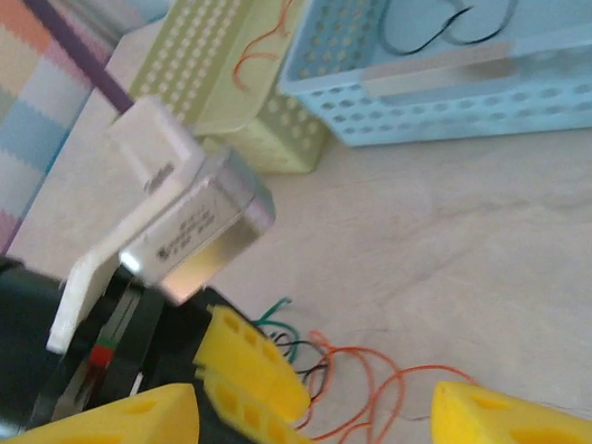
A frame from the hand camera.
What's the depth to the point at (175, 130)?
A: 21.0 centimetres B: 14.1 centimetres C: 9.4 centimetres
B: 14.1 centimetres
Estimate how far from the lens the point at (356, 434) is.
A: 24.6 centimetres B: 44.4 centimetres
A: 24.6 centimetres
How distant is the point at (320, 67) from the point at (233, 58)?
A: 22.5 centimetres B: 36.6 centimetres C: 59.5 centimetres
A: 22.5 centimetres
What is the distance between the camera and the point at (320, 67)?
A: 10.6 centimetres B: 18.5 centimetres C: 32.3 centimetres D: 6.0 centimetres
C: 32.3 centimetres
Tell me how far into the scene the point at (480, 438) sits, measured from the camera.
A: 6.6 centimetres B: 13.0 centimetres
A: 6.6 centimetres
